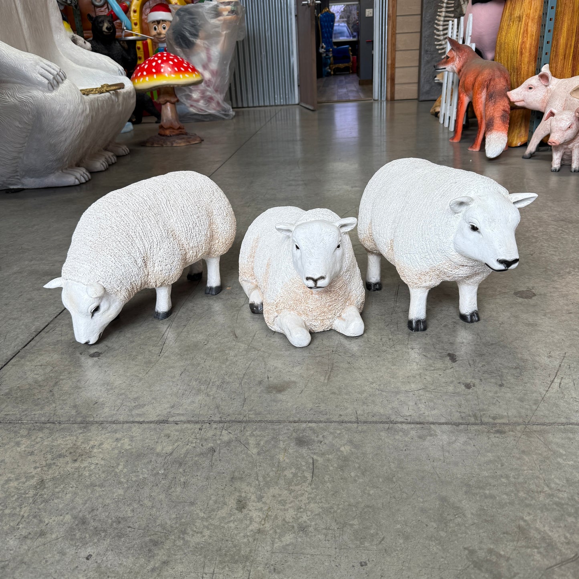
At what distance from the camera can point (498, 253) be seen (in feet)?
6.09

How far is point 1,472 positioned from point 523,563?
156 centimetres

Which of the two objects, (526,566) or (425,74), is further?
(425,74)

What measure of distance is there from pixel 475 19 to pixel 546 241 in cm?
414

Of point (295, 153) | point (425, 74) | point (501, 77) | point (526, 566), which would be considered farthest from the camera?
point (425, 74)

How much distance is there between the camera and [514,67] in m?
5.56

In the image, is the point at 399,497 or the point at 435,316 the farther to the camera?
the point at 435,316

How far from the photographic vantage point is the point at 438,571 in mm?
1262

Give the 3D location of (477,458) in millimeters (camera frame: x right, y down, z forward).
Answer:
(581, 522, 1600)

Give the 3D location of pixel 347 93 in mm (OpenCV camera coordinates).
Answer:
(1403, -4773, 12602)

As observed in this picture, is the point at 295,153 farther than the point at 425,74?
No

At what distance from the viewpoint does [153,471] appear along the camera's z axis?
1.63 m

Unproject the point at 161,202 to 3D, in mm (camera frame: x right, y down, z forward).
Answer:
(-619, -422, 2502)

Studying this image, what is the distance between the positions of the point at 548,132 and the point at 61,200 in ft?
15.2

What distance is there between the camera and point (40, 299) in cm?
288

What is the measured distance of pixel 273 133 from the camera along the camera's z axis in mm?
7797

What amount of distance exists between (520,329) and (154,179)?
6.27 ft

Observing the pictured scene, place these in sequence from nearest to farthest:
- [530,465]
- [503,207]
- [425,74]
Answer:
[530,465] → [503,207] → [425,74]

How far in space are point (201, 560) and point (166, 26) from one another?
9.08m

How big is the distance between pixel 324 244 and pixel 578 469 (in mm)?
1117

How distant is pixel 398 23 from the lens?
981 centimetres

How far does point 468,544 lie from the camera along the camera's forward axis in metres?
1.33

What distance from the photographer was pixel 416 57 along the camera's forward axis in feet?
33.1
